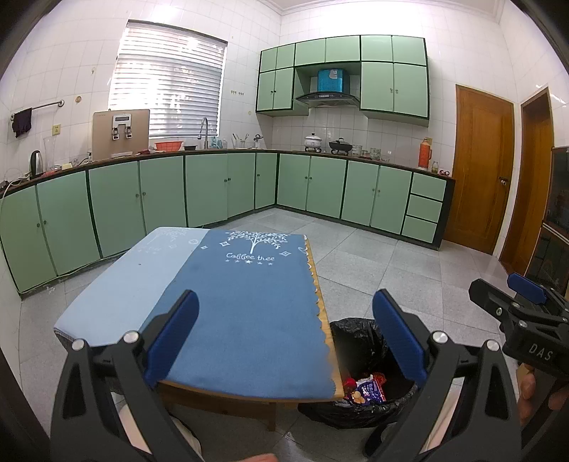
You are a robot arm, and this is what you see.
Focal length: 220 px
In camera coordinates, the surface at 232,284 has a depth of 46.3 cm.
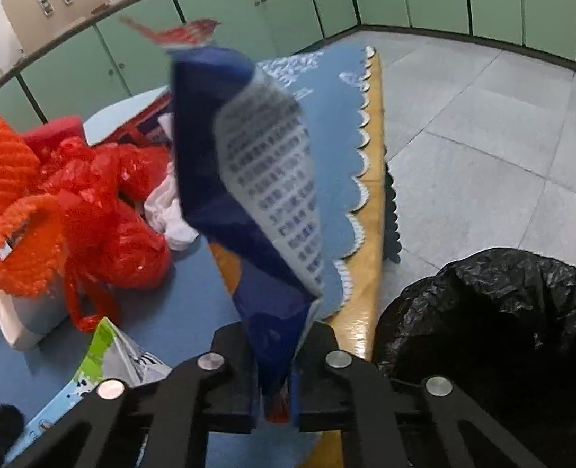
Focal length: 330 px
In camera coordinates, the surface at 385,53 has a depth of 170.3 cm.
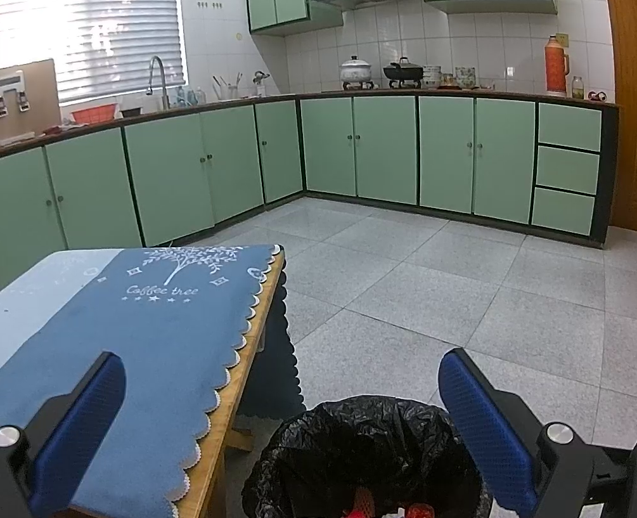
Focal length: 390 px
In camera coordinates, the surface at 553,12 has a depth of 178.7 cm.
